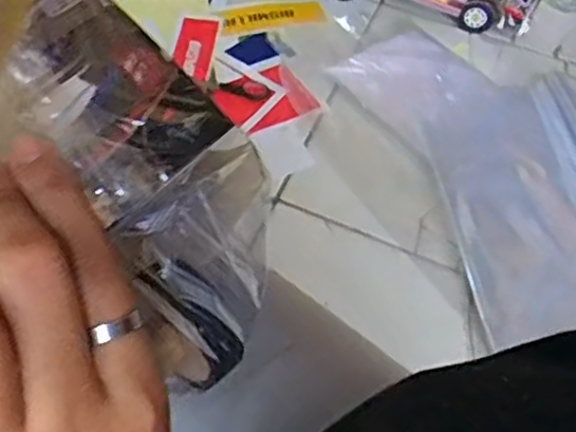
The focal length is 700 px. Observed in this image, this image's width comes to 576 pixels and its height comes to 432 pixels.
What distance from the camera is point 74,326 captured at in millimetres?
158

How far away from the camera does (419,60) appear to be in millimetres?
923

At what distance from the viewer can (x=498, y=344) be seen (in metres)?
0.690

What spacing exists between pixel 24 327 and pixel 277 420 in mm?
323

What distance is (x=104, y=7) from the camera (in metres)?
0.218

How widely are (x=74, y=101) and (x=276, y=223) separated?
55.5cm

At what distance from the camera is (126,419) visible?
0.165 meters

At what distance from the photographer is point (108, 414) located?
16.2 cm

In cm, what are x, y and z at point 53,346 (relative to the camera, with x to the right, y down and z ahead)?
(-5.2, 2.9, 15.3)

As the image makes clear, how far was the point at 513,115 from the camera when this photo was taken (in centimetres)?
88.6

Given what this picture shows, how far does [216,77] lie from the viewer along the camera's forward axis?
0.872 meters

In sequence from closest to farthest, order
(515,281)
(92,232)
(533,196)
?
(92,232) → (515,281) → (533,196)

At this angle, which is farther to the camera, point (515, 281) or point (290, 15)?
point (290, 15)

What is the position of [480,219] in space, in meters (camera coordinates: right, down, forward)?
(0.207, 0.003, 0.787)

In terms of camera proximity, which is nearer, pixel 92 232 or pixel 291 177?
pixel 92 232

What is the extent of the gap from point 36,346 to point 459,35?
91.4 cm

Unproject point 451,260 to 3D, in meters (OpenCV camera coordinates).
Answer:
(0.169, 0.046, 0.755)

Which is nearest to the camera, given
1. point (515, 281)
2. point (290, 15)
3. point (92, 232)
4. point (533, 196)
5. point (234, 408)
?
point (92, 232)

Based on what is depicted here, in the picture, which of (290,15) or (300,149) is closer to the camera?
(300,149)

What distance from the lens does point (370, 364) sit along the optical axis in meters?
0.512

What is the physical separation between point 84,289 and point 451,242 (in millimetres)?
645

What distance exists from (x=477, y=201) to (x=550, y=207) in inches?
3.11

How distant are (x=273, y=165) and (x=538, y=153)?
1.031 ft
